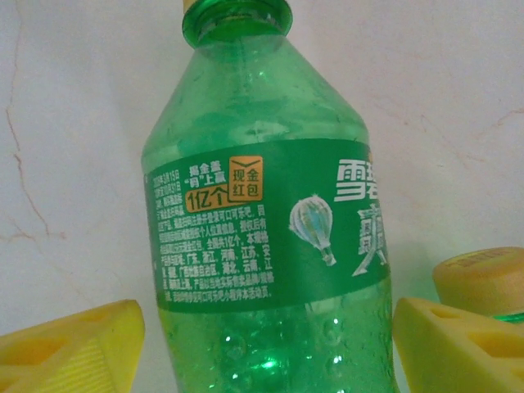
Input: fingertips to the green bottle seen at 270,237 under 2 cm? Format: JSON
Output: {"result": false}
